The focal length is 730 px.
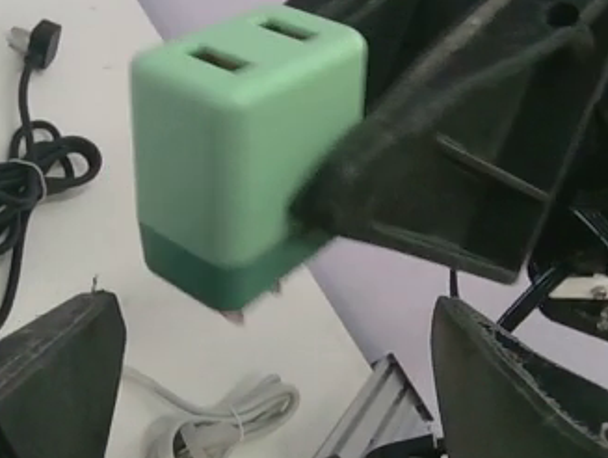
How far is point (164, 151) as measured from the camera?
12.3 centimetres

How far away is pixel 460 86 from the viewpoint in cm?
15.1

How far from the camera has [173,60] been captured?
0.396ft

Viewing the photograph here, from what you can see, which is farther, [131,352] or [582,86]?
[131,352]

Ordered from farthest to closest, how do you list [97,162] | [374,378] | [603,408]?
1. [374,378]
2. [97,162]
3. [603,408]

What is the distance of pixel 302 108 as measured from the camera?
12.4 centimetres

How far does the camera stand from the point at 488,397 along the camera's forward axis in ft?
0.326

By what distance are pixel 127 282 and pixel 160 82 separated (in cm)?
48.4

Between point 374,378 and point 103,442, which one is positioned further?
point 374,378

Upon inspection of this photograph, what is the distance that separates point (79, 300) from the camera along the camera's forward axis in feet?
0.438

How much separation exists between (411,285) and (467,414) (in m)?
0.719

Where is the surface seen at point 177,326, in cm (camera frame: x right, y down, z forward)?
(-10.5, 8.1, 60.4)

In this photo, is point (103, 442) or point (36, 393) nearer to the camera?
point (36, 393)

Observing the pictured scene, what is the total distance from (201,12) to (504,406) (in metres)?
0.798

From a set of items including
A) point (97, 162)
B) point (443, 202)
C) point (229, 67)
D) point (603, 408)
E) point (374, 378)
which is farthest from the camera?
point (374, 378)

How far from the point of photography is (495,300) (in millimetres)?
793

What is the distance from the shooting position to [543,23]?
16.5 cm

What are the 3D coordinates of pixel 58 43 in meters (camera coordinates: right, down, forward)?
(-0.227, -0.171, 0.666)

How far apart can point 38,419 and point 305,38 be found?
0.258 ft

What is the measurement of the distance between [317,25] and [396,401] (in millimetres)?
742

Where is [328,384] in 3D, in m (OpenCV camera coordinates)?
(0.024, 0.157, 0.738)

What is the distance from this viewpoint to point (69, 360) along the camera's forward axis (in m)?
0.115

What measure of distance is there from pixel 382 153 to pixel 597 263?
6.99 inches
